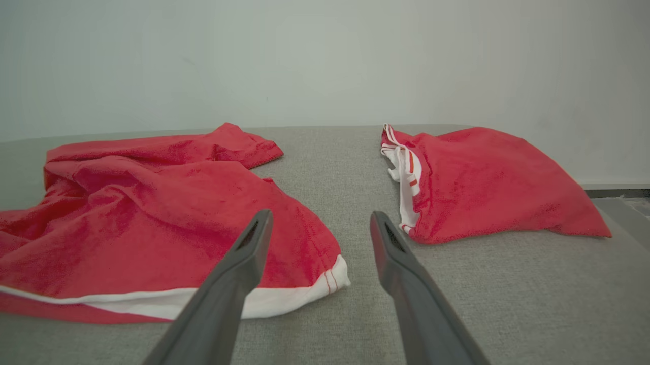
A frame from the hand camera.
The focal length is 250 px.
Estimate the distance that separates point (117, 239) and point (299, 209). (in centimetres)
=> 15.0 centimetres
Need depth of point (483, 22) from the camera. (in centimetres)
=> 49.6 centimetres
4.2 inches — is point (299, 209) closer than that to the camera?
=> No
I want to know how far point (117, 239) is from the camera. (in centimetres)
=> 20.1 centimetres
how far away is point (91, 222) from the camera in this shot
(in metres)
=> 0.196 metres
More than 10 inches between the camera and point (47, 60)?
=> Yes
